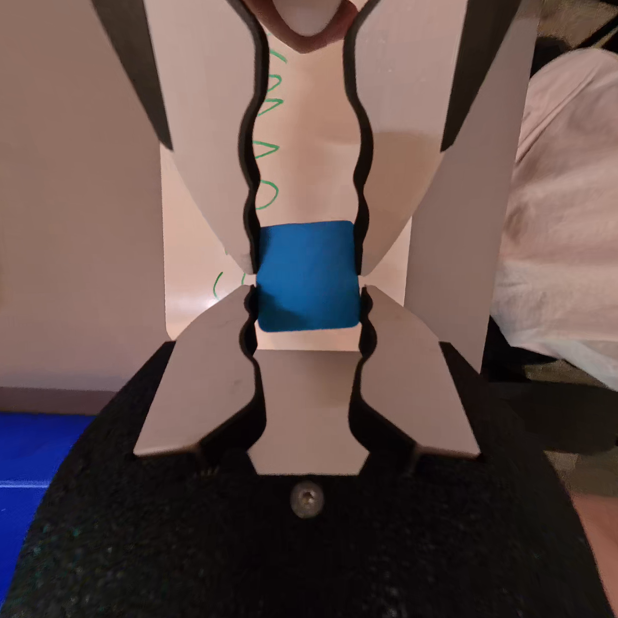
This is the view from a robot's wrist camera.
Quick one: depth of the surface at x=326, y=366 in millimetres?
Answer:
Roughly 282 mm.
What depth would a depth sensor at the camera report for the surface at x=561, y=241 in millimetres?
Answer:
Maybe 260 mm.
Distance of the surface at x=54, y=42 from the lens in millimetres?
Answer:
The surface at x=54, y=42 sits about 223 mm away.
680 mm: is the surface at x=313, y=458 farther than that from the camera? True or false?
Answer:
false
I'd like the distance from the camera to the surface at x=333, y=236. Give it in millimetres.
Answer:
I'd estimate 126 mm.
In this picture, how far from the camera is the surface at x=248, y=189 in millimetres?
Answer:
Close to 94 mm.
